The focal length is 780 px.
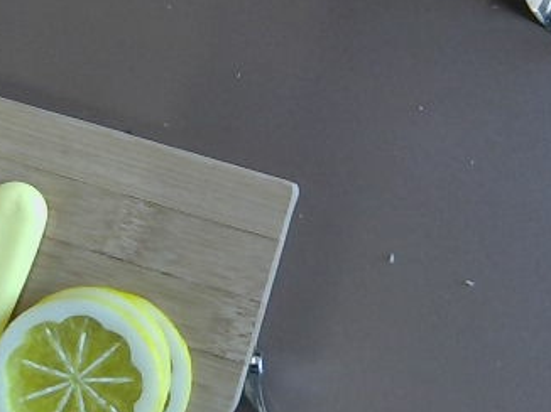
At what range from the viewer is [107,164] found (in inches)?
10.80

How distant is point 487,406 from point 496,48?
0.130 m

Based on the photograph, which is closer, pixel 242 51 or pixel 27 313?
pixel 27 313

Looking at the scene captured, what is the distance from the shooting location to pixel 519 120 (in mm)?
281

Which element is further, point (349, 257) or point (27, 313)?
point (349, 257)

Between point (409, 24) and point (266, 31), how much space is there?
2.06 inches

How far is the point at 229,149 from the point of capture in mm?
288

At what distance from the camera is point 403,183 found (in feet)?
0.934

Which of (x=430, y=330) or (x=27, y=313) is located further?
(x=430, y=330)

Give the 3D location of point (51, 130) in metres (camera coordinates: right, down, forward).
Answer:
(-0.079, -0.027, 0.275)

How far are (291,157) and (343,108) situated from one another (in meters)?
0.026

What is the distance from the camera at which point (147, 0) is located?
0.940 ft

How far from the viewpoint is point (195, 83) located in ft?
0.942

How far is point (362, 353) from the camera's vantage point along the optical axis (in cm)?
28.9

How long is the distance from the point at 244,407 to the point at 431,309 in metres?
0.077

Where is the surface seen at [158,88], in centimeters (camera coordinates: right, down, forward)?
(-4.4, -4.4, 28.8)

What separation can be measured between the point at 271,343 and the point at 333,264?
0.037 meters

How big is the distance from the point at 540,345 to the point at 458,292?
0.034 meters

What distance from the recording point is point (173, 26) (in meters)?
0.286

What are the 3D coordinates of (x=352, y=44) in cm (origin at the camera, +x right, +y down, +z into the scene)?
(2.8, -5.9, 28.3)

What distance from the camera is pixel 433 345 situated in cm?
28.7
